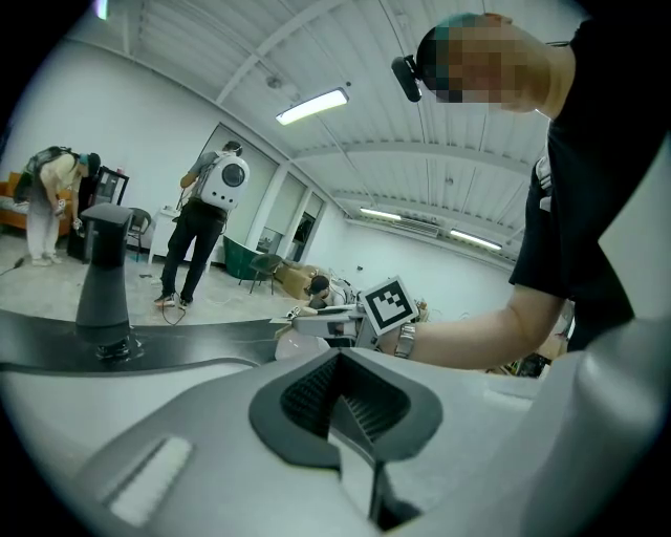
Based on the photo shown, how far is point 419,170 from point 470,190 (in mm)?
907

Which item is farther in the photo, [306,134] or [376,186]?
[376,186]

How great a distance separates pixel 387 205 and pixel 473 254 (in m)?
2.56

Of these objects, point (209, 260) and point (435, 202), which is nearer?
point (209, 260)

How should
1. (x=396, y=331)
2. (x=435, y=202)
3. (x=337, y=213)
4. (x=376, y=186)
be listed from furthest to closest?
1. (x=337, y=213)
2. (x=376, y=186)
3. (x=435, y=202)
4. (x=396, y=331)

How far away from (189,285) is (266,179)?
9.228ft

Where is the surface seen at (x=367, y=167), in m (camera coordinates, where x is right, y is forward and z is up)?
(0.590, 2.727, 1.973)

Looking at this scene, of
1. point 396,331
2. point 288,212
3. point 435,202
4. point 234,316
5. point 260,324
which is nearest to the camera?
point 396,331

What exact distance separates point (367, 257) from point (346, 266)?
704 mm

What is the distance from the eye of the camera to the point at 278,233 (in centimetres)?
393.1

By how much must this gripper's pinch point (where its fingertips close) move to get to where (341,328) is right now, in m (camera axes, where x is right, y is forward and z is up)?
(-0.001, 0.123, -0.038)

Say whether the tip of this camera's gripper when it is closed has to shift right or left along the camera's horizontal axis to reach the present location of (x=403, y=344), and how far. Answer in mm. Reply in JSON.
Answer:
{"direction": "right", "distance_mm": 89}

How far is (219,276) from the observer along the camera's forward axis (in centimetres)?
230.9

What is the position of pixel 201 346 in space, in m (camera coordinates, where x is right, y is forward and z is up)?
(-0.237, 0.212, -0.136)

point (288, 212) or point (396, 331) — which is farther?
point (288, 212)

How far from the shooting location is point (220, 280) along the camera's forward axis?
7.177 ft

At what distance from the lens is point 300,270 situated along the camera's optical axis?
3.33 metres

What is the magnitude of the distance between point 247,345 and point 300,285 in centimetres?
271.2

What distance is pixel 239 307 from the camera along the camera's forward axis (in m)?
1.75

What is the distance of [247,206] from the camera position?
2984 mm

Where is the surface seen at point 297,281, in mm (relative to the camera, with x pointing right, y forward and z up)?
(-762, 2985, -239)

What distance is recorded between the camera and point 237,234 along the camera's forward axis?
9.930 ft

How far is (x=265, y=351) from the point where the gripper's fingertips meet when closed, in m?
0.26

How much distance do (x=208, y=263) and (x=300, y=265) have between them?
1.85 m

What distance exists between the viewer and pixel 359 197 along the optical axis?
12.592 feet

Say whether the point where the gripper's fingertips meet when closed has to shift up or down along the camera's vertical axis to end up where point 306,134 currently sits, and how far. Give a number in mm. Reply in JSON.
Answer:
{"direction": "up", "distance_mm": 2444}

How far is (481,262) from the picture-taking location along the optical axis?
3.31 m
